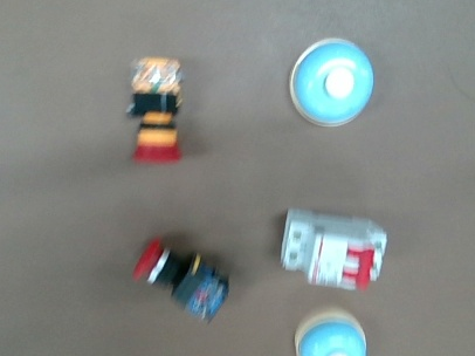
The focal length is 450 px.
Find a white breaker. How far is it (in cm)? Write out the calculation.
Pixel: (336, 250)
Opposite edges: (282, 243), (382, 257)
Size in pixels = √((382 - 282)² + (257 - 243)²) = 101 px
Real size ≈ 7.8 cm
Depth = focal length · real size / size in pixels = 450 · 7.8 / 101 = 34.8 cm
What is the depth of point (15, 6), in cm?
34.8
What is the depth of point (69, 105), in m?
0.368
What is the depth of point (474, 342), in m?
0.424
